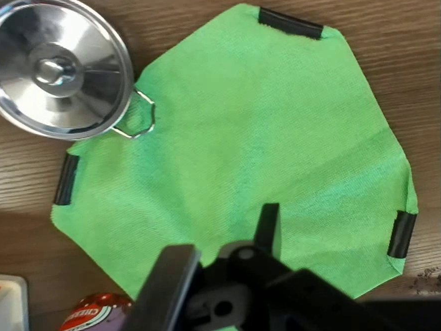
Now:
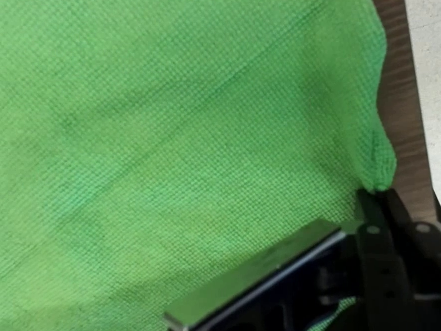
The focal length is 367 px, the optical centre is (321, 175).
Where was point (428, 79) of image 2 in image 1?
hidden
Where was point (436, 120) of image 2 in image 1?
hidden
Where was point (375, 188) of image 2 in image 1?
moved
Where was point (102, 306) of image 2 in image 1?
hidden
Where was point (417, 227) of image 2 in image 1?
on the gripper
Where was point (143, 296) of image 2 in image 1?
hidden
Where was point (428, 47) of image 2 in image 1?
hidden
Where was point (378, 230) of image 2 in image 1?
on the gripper
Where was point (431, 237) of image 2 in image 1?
on the gripper
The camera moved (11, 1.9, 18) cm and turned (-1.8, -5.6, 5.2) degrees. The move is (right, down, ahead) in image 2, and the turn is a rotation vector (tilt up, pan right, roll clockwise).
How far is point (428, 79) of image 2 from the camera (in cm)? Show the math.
Same point in image 1: hidden, so can't triangulate
Depth by eye ≈ 88.8 cm
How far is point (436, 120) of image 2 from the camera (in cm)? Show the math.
Same point in image 1: hidden, so can't triangulate
Depth by eye ≈ 93.5 cm
